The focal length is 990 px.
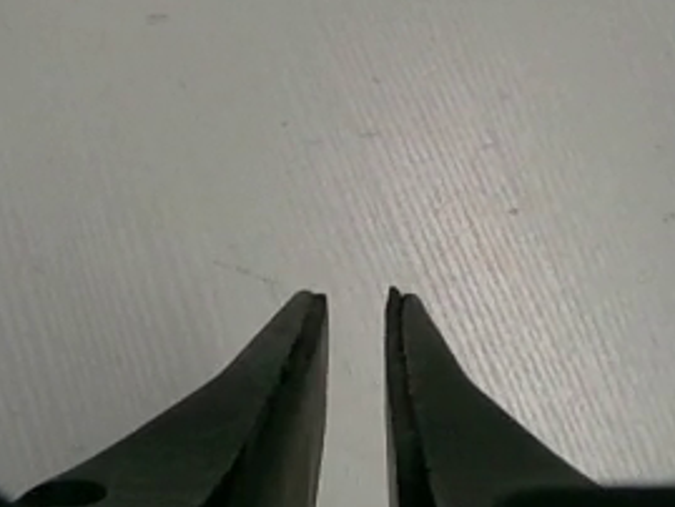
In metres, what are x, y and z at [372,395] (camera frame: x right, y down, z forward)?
(0.012, 0.045, 0.318)

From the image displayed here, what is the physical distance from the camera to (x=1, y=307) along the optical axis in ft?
1.060

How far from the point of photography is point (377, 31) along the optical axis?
338mm

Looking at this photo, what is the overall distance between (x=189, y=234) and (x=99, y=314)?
0.126ft

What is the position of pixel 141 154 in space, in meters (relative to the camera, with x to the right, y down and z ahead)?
(-0.065, -0.033, 0.331)

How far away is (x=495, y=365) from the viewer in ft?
1.049

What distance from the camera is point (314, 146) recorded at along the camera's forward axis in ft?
1.087

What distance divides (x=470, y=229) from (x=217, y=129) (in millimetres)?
91

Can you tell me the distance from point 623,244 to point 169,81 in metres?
0.163

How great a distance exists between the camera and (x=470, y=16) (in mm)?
339

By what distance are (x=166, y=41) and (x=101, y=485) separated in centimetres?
27.4

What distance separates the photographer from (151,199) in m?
0.329

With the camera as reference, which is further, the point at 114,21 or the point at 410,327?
the point at 114,21

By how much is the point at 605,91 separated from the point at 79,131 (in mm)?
180

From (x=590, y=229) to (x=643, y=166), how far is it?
29mm

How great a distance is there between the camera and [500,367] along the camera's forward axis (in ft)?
1.049

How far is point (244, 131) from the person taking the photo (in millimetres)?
332

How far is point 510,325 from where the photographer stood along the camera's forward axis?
322mm

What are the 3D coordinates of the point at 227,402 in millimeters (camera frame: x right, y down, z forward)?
(-11, 15, 103)
